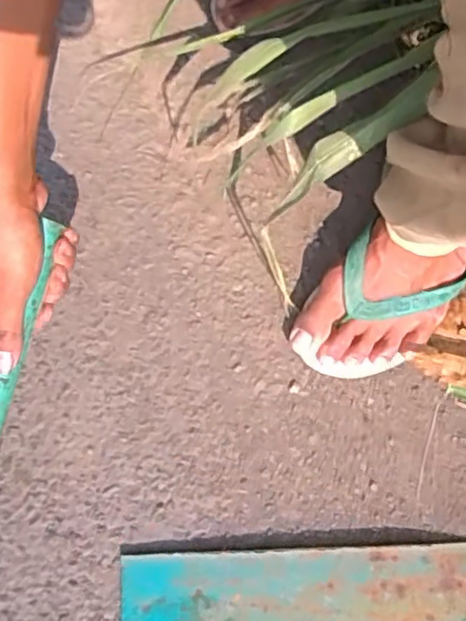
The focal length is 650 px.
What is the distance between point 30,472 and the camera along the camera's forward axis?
56.4 cm

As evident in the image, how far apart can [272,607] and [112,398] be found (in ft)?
0.727

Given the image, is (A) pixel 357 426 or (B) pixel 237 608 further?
(A) pixel 357 426

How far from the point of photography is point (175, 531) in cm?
54.2

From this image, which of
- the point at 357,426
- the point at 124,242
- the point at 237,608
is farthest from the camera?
the point at 124,242

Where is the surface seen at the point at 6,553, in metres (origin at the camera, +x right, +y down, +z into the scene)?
(-0.192, 0.206, 0.542)

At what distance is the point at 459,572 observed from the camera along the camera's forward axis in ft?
1.716

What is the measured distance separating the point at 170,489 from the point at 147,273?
0.665 feet

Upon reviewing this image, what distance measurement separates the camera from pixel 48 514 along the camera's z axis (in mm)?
551

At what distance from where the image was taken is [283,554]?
0.530 m

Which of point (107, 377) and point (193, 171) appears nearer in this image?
point (107, 377)

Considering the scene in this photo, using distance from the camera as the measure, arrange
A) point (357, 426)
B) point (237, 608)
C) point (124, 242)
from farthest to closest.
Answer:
1. point (124, 242)
2. point (357, 426)
3. point (237, 608)

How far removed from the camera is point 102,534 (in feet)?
1.779

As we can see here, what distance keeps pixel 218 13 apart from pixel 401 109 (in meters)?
0.318

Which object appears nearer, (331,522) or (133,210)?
(331,522)

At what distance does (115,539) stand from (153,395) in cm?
12.7

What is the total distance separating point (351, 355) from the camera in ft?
1.868

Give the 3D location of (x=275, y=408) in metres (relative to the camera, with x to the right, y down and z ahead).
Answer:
(0.038, 0.088, 0.577)

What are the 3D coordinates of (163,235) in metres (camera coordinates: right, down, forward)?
(-0.069, -0.073, 0.635)

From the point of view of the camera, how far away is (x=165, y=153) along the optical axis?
2.191 ft

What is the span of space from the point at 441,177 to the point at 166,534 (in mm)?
367

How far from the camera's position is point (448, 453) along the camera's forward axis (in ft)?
1.840

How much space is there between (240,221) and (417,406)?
0.790 ft
